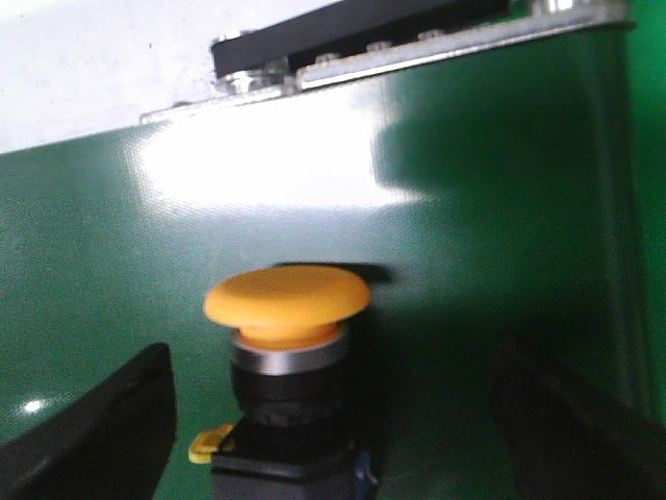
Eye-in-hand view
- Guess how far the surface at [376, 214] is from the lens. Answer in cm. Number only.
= 13.8
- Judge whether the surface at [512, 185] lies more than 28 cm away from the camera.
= no
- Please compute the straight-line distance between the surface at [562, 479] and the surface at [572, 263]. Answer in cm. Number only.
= 5.8
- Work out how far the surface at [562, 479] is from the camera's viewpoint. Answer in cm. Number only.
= 8.7
